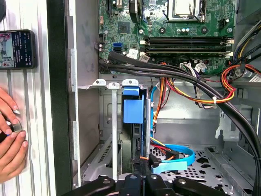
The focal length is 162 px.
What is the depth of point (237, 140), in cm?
26.3
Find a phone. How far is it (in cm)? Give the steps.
Location: (18, 49)
Endpoints: (18, 30), (18, 68)
Apparent size = 68 − 30 = 38 px
True size ≈ 7.9 cm
Distance from the camera = focal length × true size ÷ apparent size = 162 × 7.9 ÷ 38 = 33.7 cm
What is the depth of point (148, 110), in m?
0.185
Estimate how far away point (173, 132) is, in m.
0.331
